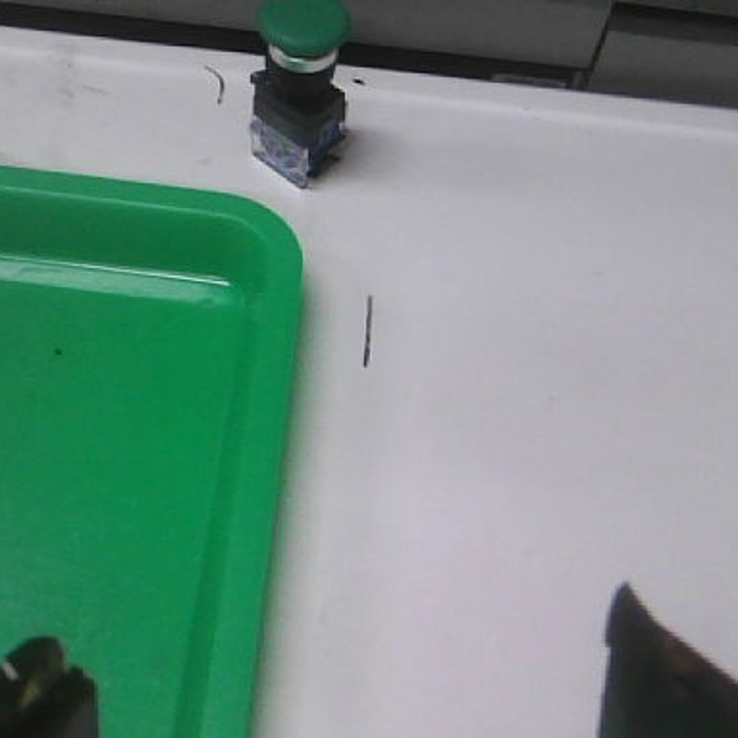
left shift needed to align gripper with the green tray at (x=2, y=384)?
Yes
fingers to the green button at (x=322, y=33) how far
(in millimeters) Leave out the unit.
333
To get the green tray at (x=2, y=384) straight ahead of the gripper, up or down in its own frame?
down
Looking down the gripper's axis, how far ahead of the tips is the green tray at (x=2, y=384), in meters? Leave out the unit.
0.256
